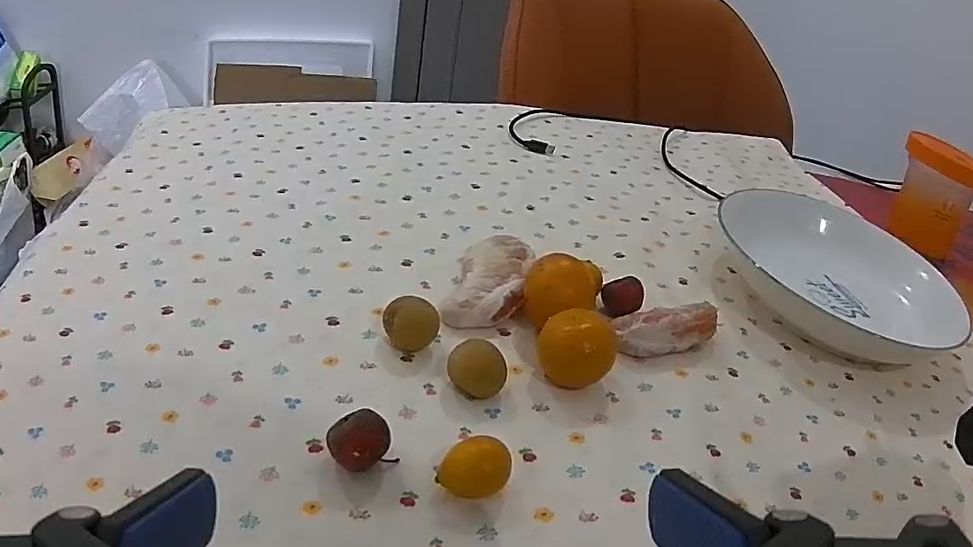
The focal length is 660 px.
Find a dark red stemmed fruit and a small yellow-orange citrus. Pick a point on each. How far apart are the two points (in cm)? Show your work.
Dark red stemmed fruit: pixel (359, 439), depth ≈ 24.9 cm
Small yellow-orange citrus: pixel (474, 466), depth ≈ 24.7 cm
Offset in the image plane ≈ 4.5 cm
Depth offset = 24.9 - 24.7 = 0.2 cm
Straight-line distance = √(offset in the image plane² + depth offset²) = √(4.5² + 0.2²) = 4.5 cm
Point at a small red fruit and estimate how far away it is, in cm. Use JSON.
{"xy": [621, 294], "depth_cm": 36.2}
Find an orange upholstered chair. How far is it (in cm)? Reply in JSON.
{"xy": [637, 37], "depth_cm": 80.4}
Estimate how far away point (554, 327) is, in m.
0.307
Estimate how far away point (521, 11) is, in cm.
69.7
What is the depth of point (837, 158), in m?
1.220
